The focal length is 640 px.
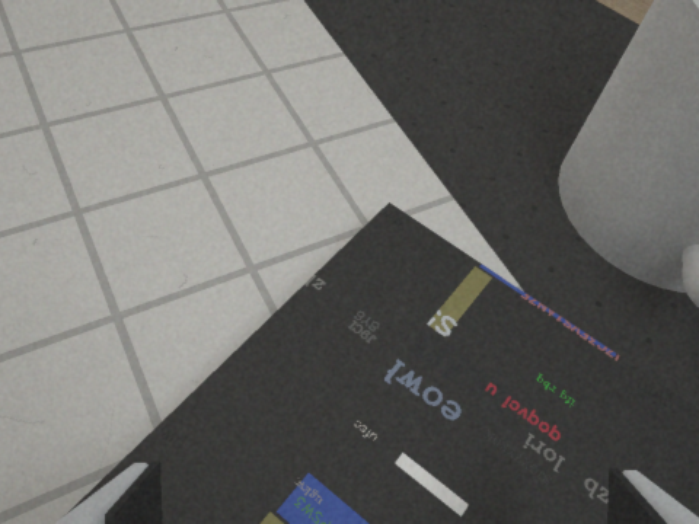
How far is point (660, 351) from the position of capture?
9.22 inches

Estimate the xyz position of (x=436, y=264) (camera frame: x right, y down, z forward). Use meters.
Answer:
(0.030, 0.001, 0.219)

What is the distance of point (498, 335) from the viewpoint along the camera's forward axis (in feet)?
0.68

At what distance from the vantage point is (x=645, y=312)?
0.24m

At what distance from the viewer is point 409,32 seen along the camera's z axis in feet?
1.07

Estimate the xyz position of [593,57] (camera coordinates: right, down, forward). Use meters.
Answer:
(0.128, -0.107, 0.333)

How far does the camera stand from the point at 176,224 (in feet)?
0.79

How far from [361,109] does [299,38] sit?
0.06 metres

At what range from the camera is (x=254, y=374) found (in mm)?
189

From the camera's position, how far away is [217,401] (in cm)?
18.3

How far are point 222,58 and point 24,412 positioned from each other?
0.584 feet

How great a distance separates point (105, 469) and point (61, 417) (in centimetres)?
2.2

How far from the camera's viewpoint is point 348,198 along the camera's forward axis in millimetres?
257

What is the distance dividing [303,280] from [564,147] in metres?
0.14

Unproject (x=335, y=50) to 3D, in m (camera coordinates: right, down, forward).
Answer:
(-0.007, -0.103, 0.310)

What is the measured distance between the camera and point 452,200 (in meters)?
0.26
